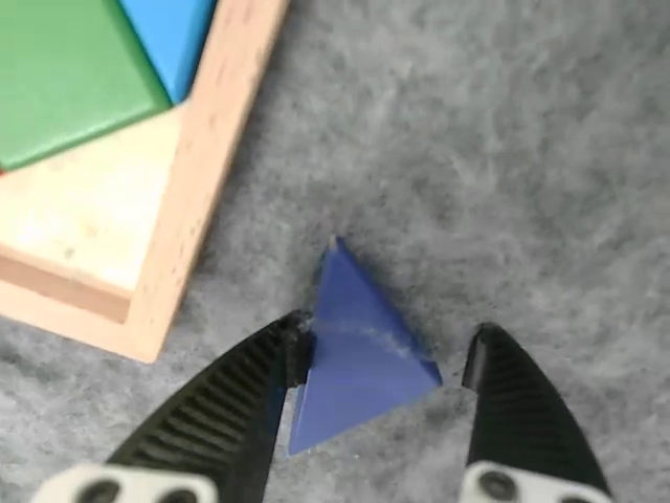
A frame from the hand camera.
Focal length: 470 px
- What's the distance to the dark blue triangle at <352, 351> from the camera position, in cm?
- 12.3 centimetres.
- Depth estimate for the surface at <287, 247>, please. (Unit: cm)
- 11.5 centimetres.
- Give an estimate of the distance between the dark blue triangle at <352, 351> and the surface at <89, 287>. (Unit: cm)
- 6.8 centimetres.
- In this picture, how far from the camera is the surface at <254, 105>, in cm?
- 9.9 centimetres.
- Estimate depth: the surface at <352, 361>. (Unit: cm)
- 12.5 centimetres.
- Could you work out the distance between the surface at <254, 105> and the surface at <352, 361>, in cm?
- 6.8 centimetres.
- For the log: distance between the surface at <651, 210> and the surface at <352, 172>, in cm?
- 6.6 centimetres.
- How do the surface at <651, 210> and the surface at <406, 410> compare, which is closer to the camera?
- The surface at <651, 210>.
